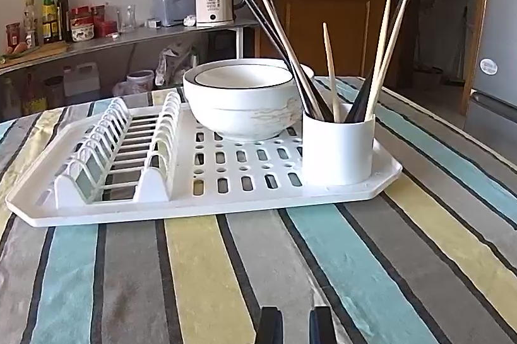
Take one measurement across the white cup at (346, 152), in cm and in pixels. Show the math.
Real size ≈ 6.4 cm
Opposite edges: (303, 150), (372, 154)
Apparent size = √((372 - 303)² + (154 - 150)²) = 69 px
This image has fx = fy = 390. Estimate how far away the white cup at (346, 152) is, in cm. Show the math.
Depth = focal length × real size / apparent size = 390 × 6.4 / 69 = 36.2 cm
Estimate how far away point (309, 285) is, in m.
0.261
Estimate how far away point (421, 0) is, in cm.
306.8
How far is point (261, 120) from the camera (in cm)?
40.5
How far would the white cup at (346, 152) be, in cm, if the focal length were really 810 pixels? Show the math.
Depth = focal length × real size / apparent size = 810 × 6.4 / 69 = 75.1 cm
